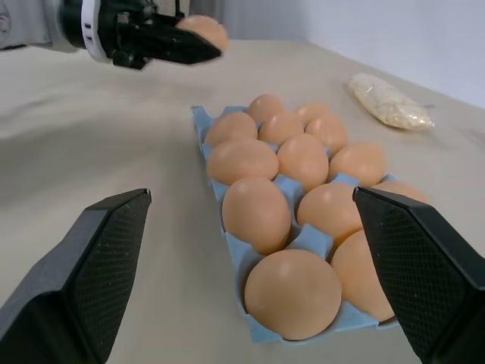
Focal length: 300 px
The estimated depth of the light blue moulded egg carton located at (307,238) from the camera is 16.7 centimetres.
Edge to edge, the smooth pale orange-tan egg located at (293,290) spans 4.1 centimetres.
